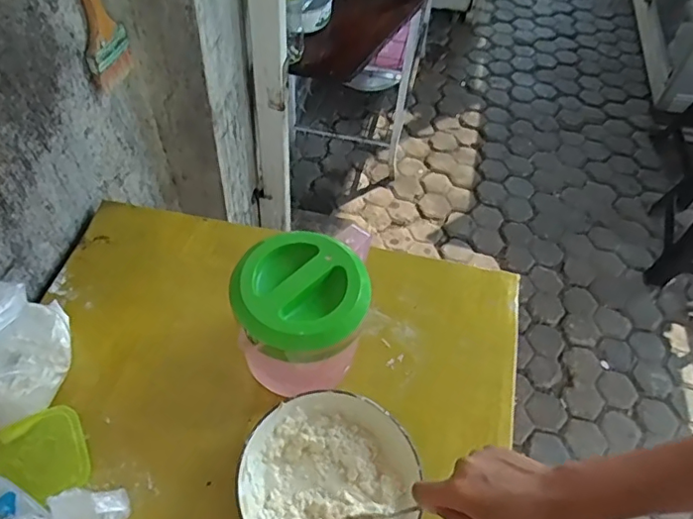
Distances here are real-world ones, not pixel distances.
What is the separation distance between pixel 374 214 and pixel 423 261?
104.1cm

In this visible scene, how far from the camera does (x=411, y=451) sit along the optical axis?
1.831 ft

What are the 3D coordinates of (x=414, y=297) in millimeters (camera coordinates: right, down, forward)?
(84, 47, 708)

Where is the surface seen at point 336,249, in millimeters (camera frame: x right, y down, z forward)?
(-11, -11, 573)

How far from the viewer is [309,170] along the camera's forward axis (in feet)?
6.188

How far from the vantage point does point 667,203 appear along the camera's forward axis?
1.833 meters

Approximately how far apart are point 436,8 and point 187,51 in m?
1.734

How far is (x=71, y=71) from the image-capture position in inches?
27.20

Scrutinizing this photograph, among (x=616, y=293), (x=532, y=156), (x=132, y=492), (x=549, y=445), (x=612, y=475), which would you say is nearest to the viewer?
(x=612, y=475)

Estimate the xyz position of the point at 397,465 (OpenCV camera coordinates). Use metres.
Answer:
(0.049, 0.203, 0.566)

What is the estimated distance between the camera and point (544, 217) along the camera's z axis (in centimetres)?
179.6

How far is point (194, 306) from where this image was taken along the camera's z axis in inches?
26.60

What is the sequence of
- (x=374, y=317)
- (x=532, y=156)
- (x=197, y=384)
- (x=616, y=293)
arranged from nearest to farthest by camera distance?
1. (x=197, y=384)
2. (x=374, y=317)
3. (x=616, y=293)
4. (x=532, y=156)

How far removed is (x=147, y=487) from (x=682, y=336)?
1.511 metres

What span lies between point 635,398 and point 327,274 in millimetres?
1230

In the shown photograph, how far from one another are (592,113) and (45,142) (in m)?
1.974

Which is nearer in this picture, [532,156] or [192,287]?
[192,287]

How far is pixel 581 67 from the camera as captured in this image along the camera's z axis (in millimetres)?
2268

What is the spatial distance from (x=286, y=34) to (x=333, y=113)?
1.006m

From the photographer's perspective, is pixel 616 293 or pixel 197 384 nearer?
pixel 197 384

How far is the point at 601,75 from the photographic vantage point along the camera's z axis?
226.2 centimetres

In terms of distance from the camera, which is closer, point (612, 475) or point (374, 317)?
point (612, 475)

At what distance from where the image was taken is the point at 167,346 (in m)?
0.652
